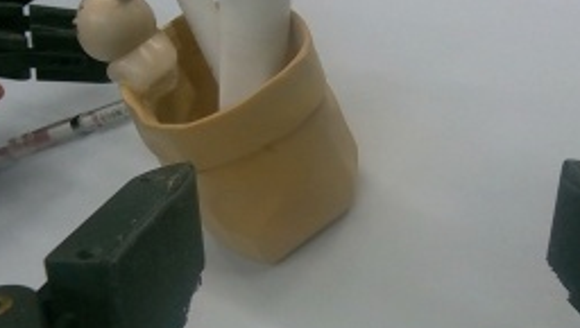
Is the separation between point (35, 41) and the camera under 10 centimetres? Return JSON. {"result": false}
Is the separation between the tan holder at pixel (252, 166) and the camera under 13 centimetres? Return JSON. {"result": false}
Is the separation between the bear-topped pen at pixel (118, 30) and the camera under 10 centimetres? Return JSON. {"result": false}
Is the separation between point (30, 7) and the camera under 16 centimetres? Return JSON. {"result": false}
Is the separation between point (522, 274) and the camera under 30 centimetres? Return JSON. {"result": true}
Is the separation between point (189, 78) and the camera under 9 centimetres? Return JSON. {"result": false}
